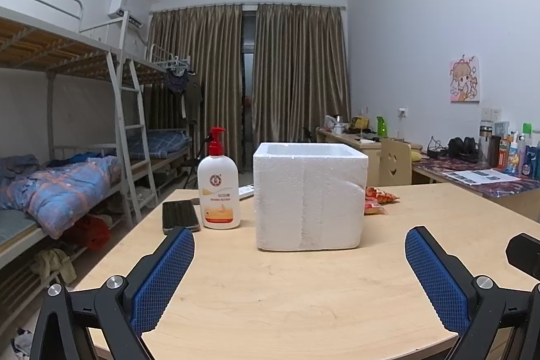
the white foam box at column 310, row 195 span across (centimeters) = 17.2
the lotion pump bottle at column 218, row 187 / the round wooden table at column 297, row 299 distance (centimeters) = 25.6
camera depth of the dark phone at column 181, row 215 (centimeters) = 48.6
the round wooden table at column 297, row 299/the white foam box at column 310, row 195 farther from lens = white foam box
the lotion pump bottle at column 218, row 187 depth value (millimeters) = 450
